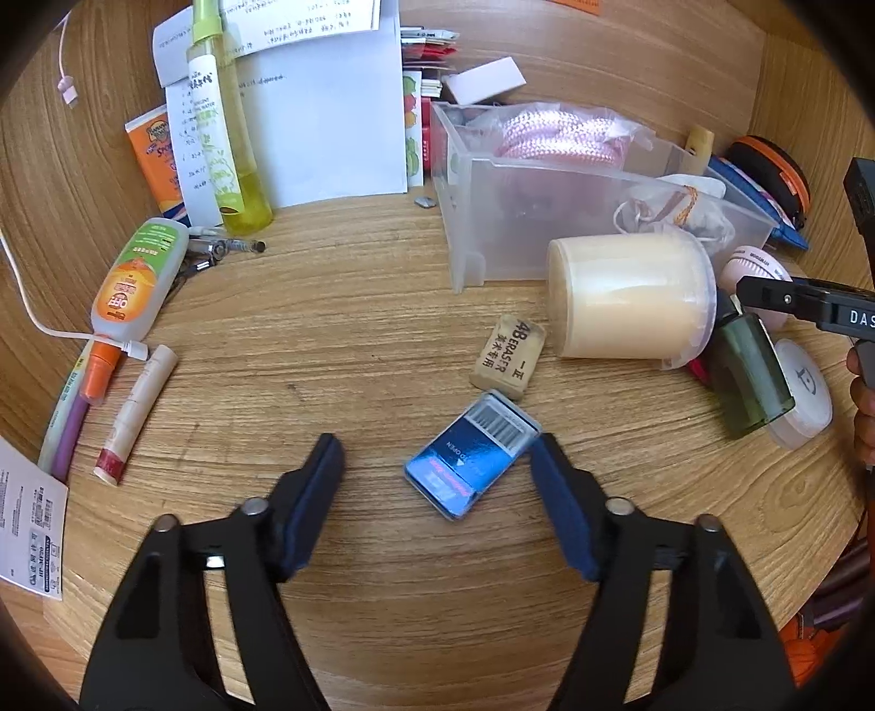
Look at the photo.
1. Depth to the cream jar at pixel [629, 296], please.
0.112 m
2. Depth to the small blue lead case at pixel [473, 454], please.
0.116 m
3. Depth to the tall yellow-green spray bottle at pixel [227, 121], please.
0.161 m
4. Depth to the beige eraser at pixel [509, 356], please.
0.141 m
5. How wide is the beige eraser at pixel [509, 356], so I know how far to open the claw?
0.024 m
